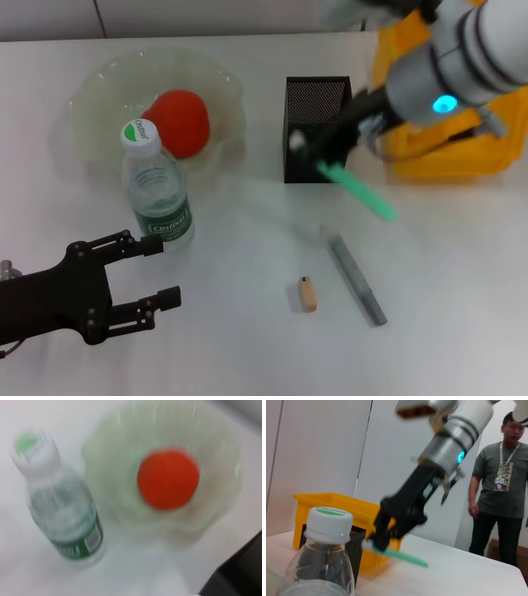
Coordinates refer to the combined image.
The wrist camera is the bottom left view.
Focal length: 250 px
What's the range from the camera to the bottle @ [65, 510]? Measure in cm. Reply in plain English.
The bottle @ [65, 510] appears at a camera distance of 22.4 cm.

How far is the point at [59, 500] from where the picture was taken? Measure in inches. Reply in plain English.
Measured from the camera, the point at [59, 500] is 8.5 in away.

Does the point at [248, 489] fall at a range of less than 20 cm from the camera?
No.

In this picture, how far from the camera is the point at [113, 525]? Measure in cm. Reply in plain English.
Measured from the camera, the point at [113, 525] is 34.2 cm away.

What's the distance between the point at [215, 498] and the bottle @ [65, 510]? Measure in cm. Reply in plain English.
The bottle @ [65, 510] lies at a distance from the point at [215, 498] of about 21.4 cm.

